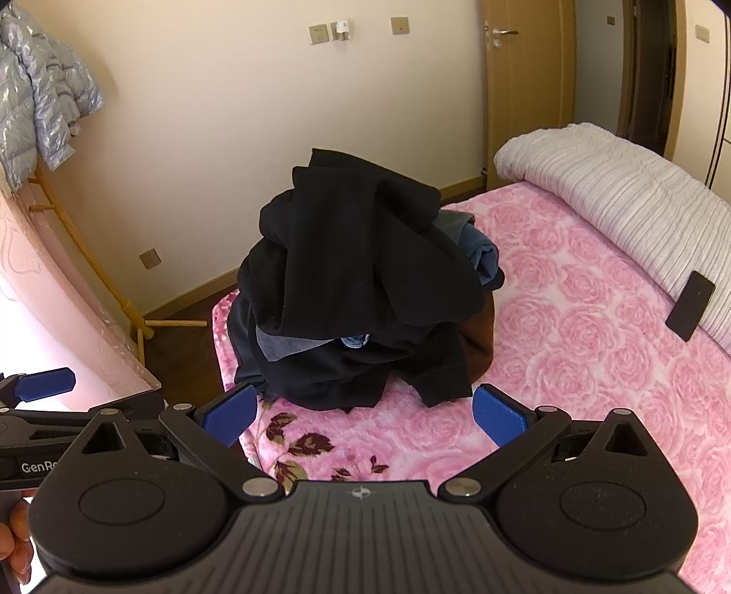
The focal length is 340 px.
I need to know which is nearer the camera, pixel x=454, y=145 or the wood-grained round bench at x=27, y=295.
not visible
Point to the pink rose blanket, then give the depth in centimeters.
x=594, y=366, 51.1 centimeters
Report the depth value at pixel x=416, y=272. In centimeters, please. Digits only.
30.2
Pixel x=437, y=42 is it farther from camera than pixel x=550, y=87? Yes or no?
no
Find a rolled white quilt. Give the pixel, then the depth in centimeters.
x=617, y=192, 64.5 centimeters
